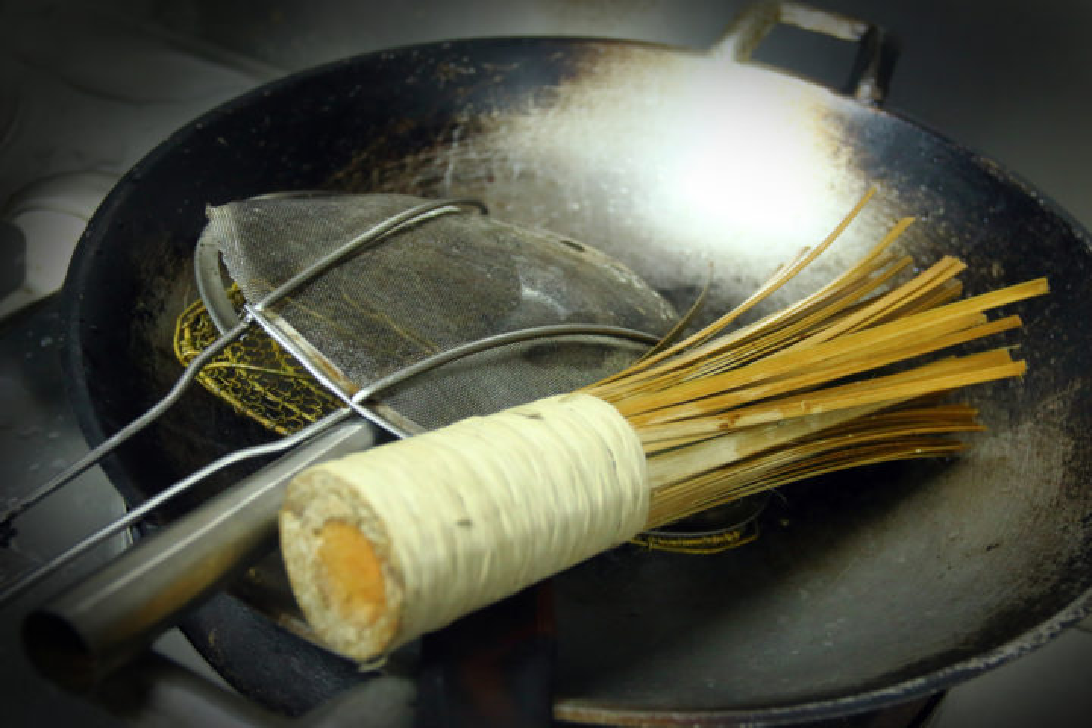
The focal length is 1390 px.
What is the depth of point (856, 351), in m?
0.466
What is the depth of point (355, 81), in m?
0.599
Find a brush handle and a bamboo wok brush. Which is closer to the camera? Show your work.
Brush handle: at (458, 519), depth ≈ 37.8 cm
Bamboo wok brush: at (643, 448), depth ≈ 43.5 cm
Compare the depths: 37.8 < 43.5
Answer: brush handle
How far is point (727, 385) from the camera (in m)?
0.458
